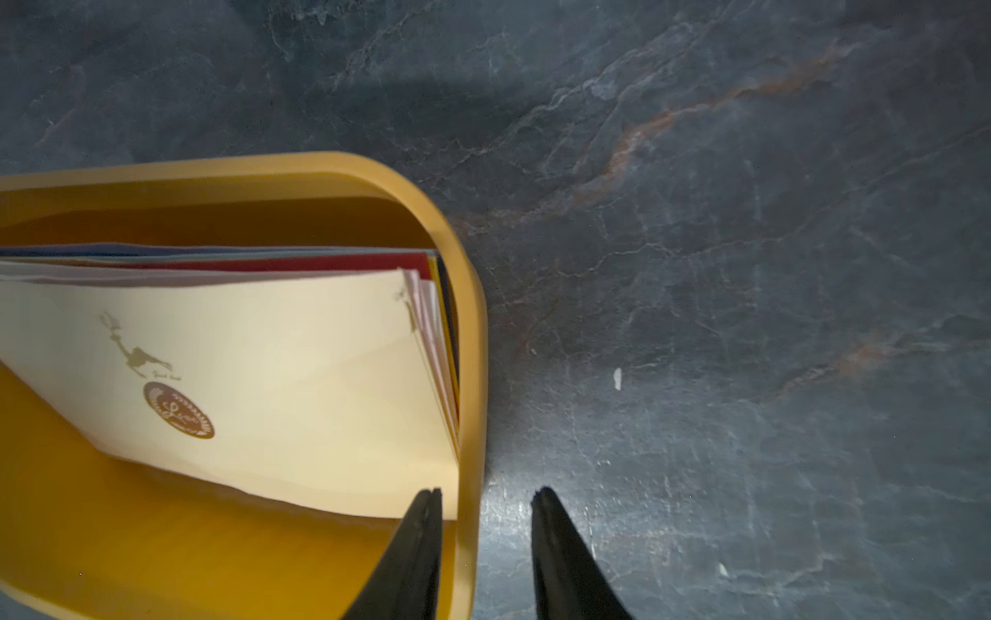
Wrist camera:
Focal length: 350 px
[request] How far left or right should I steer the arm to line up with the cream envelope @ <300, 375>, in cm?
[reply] left by 6.1
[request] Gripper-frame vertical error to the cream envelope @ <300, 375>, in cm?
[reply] up by 2.0
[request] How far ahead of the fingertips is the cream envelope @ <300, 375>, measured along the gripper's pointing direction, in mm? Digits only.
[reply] 28
